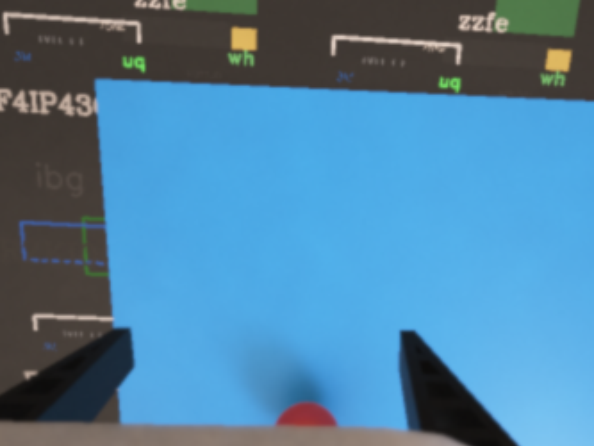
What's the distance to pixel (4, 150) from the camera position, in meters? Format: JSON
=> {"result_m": 0.272}
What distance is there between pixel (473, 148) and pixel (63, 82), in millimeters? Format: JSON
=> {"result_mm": 215}
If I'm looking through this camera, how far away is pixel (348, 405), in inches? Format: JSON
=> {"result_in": 11.9}
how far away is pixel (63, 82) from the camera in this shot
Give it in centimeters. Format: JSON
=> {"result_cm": 26.0}
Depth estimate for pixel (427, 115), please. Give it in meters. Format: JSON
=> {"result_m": 0.250}
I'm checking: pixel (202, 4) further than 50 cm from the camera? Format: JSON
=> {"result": false}
